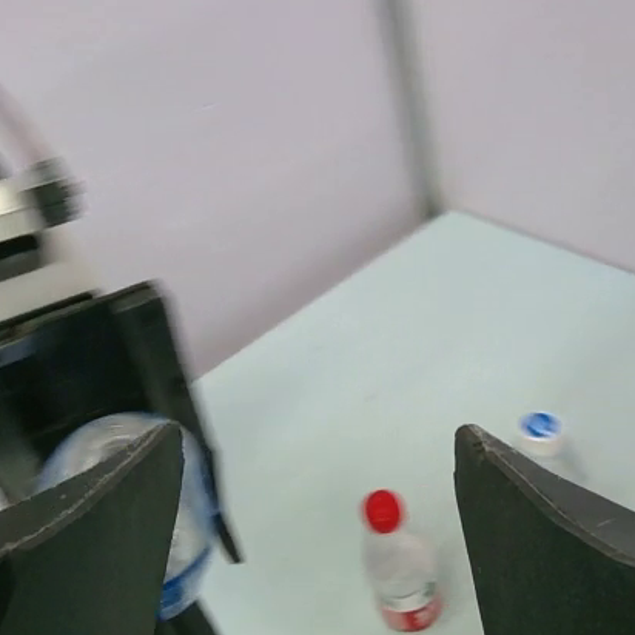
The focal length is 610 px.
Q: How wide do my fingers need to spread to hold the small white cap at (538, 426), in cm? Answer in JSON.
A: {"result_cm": 2.8}
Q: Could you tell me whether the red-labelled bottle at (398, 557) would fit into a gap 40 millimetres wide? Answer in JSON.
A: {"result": false}
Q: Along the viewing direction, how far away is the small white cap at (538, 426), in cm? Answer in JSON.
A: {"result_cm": 44.7}
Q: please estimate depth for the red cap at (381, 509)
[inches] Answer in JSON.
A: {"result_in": 18.1}
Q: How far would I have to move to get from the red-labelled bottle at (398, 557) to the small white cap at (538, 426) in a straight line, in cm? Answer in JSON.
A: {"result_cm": 15.1}
